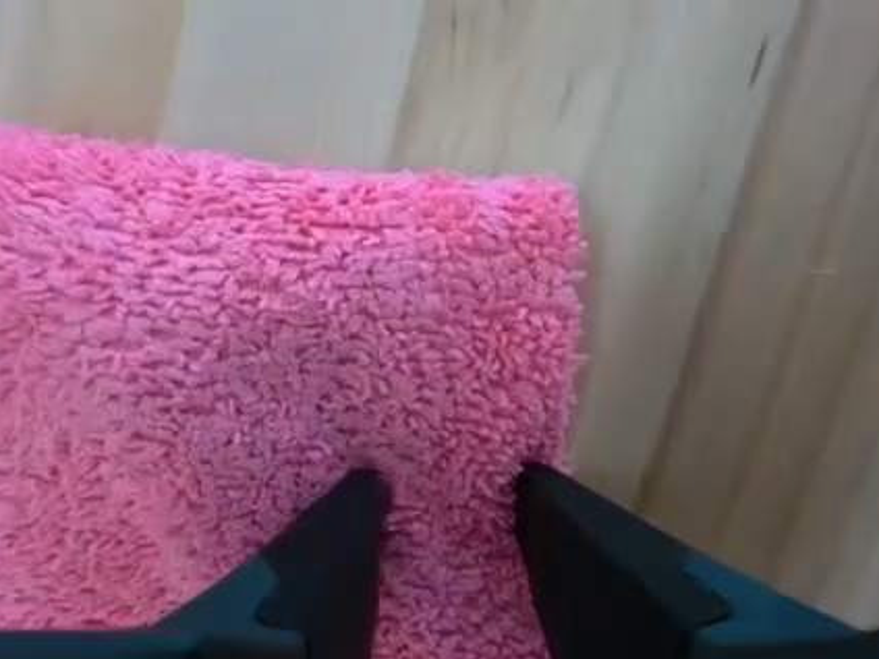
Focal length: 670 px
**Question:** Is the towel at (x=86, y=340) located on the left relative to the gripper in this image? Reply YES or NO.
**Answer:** YES

